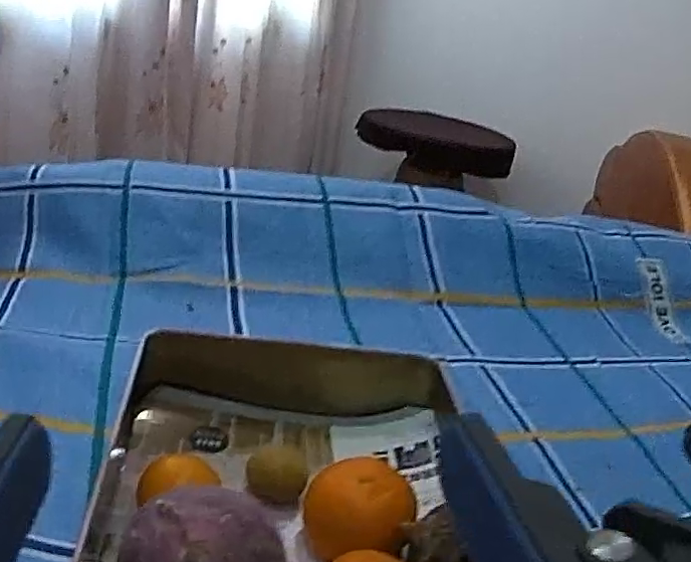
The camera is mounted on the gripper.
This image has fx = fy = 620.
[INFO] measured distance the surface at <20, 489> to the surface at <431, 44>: 265.1cm
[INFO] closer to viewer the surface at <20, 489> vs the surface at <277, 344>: the surface at <20, 489>
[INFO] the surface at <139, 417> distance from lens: 28.2cm
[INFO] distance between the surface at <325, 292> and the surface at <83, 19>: 103.9cm
